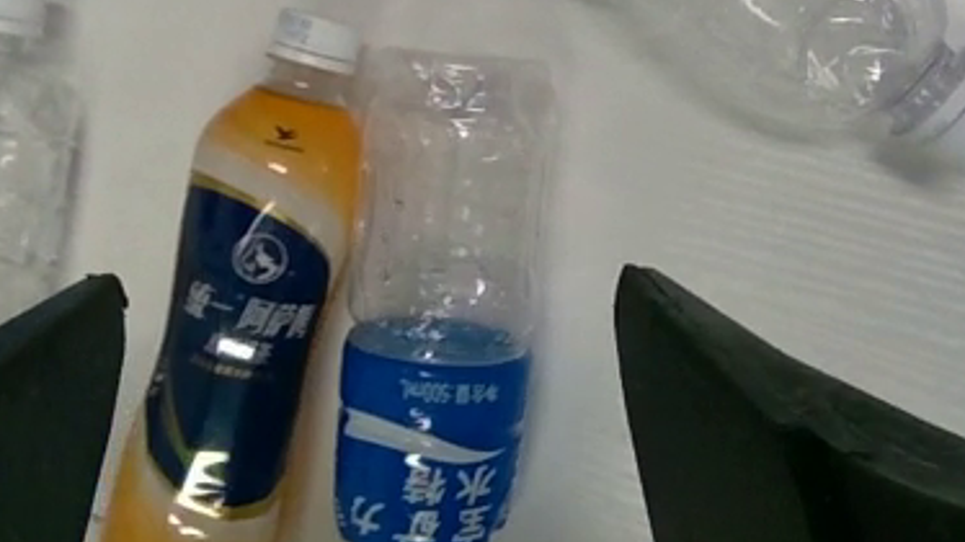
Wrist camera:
If I exchange the positions of the blue-labelled bottle at (439, 360) and the orange bottle at (233, 360), which way does the blue-labelled bottle at (439, 360) travel in this photo, left or right?
Left
If the gripper moved a little to the left in this view, would it get closer to the orange bottle at (233, 360)?
Yes
